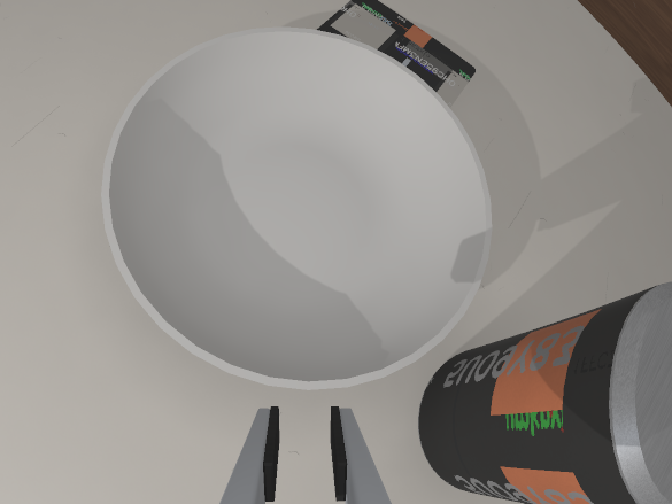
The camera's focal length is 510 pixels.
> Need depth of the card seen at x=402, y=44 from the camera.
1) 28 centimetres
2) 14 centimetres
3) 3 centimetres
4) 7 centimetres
1
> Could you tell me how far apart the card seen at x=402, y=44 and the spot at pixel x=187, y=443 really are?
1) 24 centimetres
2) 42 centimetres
1
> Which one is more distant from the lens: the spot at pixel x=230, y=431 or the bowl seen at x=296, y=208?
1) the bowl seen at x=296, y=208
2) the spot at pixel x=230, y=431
1
